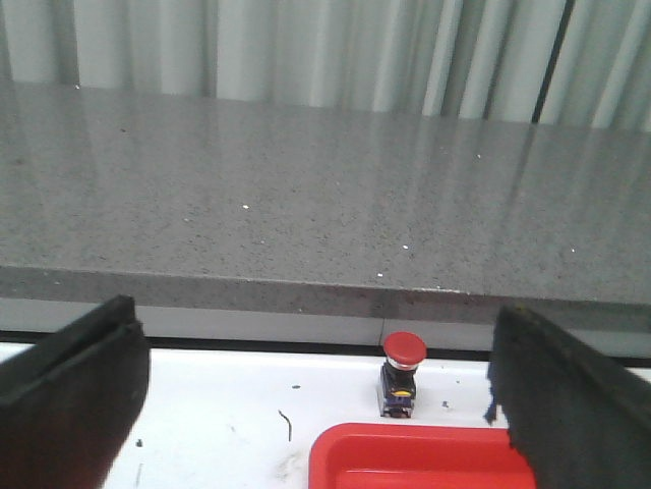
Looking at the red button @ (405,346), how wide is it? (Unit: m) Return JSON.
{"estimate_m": 0.038}
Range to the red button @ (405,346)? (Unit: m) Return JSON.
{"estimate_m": 0.451}
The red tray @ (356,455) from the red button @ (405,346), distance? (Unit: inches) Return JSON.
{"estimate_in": 3.9}
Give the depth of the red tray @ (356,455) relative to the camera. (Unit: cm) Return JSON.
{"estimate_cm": 41.6}
